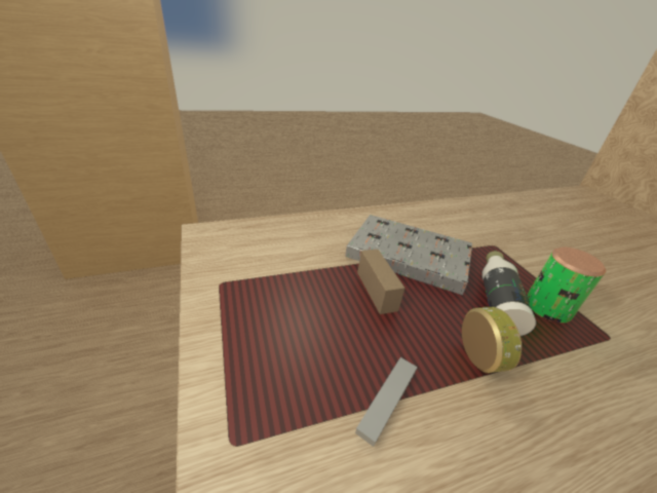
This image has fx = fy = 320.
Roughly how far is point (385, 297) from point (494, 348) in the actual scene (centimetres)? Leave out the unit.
16
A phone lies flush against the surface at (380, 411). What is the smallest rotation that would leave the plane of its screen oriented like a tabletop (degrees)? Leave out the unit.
0
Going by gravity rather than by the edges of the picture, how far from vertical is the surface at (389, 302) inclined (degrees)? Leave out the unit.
0
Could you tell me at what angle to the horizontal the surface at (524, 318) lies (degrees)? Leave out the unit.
90
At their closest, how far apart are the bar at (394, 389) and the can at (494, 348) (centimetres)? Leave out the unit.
9
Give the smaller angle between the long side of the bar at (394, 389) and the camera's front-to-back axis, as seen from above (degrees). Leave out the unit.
32
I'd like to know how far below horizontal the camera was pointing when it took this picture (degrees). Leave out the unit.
34
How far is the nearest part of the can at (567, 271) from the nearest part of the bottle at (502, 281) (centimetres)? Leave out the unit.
2
